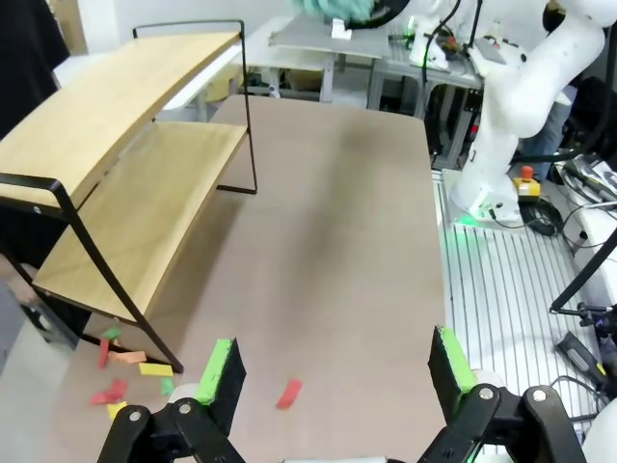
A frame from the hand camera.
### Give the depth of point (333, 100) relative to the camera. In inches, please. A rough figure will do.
81 inches

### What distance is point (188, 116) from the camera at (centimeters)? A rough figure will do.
129 centimeters

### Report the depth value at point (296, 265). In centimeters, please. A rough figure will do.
61 centimeters

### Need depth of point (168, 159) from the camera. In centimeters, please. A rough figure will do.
54 centimeters

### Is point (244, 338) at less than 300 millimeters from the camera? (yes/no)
no

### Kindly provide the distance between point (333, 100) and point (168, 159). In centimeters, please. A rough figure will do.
171 centimeters

